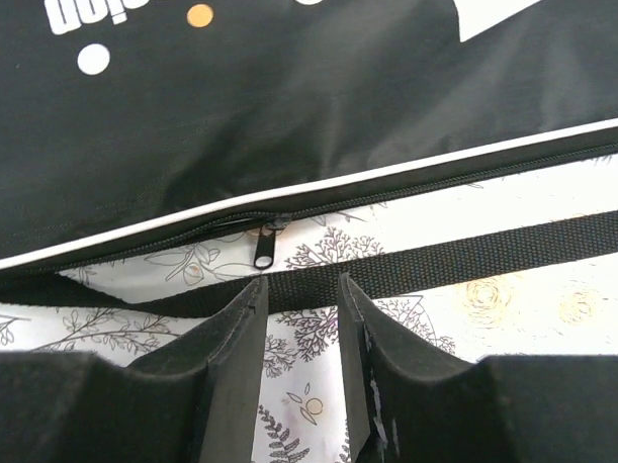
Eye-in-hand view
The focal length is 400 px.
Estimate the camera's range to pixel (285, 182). ~14.7 centimetres
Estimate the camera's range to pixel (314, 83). ~14.1 centimetres
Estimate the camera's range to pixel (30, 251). ~13.7 centimetres
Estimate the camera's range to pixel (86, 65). ~13.4 centimetres
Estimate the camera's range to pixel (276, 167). ~14.5 centimetres
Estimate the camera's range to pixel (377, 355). ~7.9 centimetres
